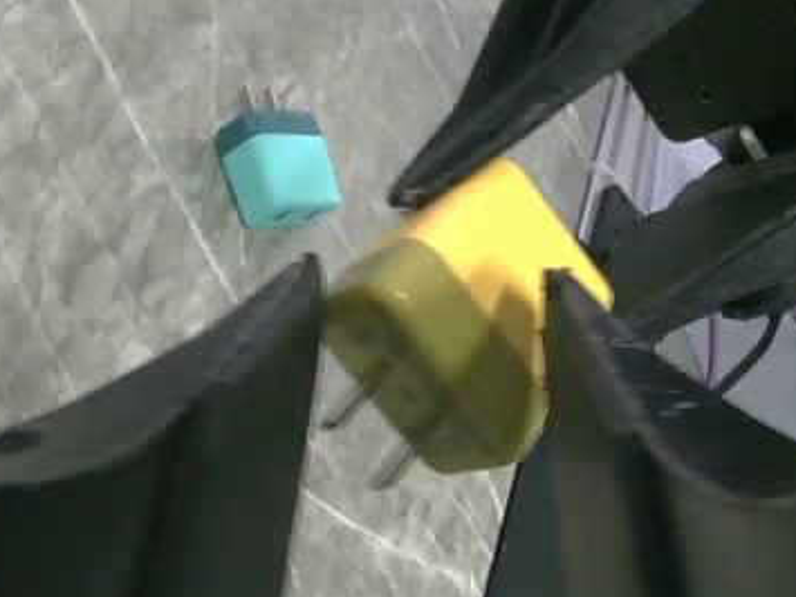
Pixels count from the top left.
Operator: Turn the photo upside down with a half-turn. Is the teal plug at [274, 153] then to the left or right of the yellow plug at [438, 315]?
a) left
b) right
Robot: b
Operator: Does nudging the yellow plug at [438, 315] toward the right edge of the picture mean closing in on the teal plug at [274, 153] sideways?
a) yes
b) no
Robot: b
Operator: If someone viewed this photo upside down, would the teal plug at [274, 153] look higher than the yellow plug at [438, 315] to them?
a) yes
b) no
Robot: b
